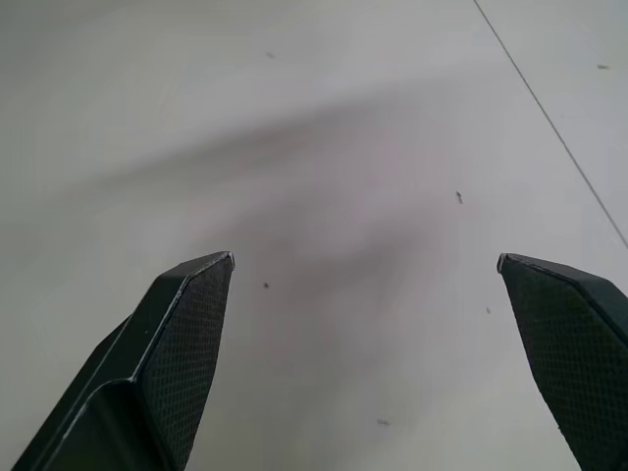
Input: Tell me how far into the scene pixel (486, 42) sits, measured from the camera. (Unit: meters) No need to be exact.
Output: 0.25 metres.
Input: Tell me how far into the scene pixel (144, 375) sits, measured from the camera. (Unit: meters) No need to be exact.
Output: 0.06 metres.
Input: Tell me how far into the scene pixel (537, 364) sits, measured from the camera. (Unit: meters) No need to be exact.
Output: 0.08 metres.
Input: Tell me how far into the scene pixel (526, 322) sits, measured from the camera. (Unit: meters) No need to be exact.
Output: 0.09 metres.
